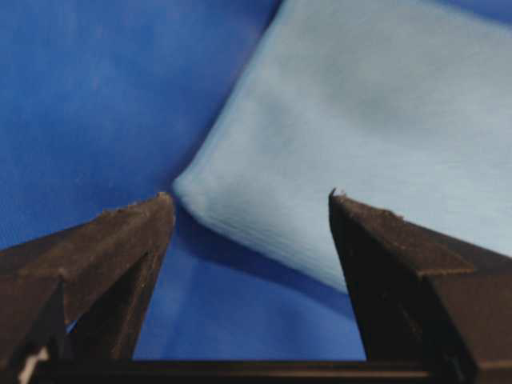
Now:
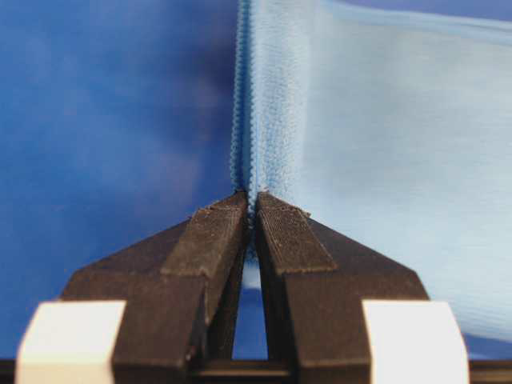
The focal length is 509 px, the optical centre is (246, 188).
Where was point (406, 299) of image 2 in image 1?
moved
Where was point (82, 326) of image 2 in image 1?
moved
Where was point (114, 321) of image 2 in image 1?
moved
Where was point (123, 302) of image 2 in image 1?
moved
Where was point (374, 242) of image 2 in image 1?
moved
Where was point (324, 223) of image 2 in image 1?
moved
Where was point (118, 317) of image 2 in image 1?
moved
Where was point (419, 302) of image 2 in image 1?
moved
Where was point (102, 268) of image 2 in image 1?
on the gripper
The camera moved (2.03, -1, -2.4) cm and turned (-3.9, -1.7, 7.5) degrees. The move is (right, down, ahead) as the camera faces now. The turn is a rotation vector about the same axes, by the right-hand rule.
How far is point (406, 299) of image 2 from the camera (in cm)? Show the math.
In image 1: it moved, so can't triangulate
Estimated depth ≈ 8.9 cm
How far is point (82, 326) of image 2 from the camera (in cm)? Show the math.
In image 1: it moved, so can't triangulate
Estimated depth ≈ 8.8 cm
